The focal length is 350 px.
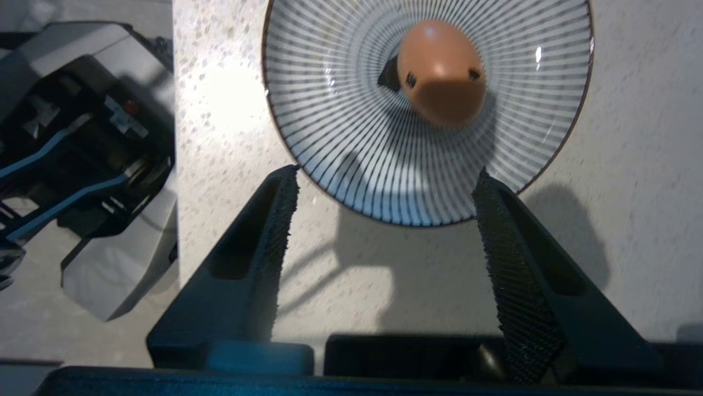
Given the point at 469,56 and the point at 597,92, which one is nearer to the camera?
the point at 469,56

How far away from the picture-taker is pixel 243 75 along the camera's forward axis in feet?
0.705

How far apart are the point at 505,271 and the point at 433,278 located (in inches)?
6.49

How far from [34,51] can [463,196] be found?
0.886 meters

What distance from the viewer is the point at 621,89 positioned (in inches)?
9.11

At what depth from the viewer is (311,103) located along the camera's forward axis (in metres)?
0.209

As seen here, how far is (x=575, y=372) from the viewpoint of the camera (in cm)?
6.8

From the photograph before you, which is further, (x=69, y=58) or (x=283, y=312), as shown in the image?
(x=69, y=58)

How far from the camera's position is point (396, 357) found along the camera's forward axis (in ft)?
0.892

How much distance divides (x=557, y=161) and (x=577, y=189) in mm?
27

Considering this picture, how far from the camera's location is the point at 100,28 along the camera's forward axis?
27.97 inches

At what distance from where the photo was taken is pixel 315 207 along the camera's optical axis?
239 millimetres

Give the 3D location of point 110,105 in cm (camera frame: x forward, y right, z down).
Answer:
(73.1, -51.0, -19.7)

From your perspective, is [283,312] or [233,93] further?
[283,312]

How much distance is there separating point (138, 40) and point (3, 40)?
28.0cm

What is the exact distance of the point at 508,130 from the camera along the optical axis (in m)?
0.216

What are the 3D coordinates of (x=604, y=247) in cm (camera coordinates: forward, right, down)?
(26.2, 18.8, 3.5)

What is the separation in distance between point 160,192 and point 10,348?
0.849 metres

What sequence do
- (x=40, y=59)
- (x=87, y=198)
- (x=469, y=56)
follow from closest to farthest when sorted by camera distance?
(x=469, y=56) → (x=40, y=59) → (x=87, y=198)

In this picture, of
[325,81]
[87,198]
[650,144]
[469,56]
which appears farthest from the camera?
[87,198]

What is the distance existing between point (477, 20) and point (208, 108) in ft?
0.560

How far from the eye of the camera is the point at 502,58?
21.1cm

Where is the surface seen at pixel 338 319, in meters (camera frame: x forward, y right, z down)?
(0.265, -0.012, 0.089)
